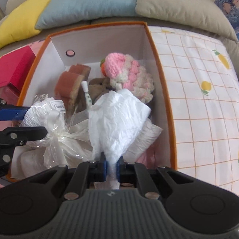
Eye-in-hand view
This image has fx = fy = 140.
Of the orange box at x=161, y=77 and the white tissue at x=116, y=121, the more distant from the viewpoint is the orange box.
The camera's distance to the point at x=177, y=57 comes out to 0.335 m.
Taking depth into account, the orange box at x=161, y=77 and the white tissue at x=116, y=121 are 0.096 m apart.
From the viewpoint of this photo, the point at x=134, y=165 is 0.094 m away.
In this image, the depth of the point at x=140, y=166 is roughly 0.092 m.
The real-world distance between the point at x=177, y=57 and the point at x=142, y=108 is approximately 0.286 m.
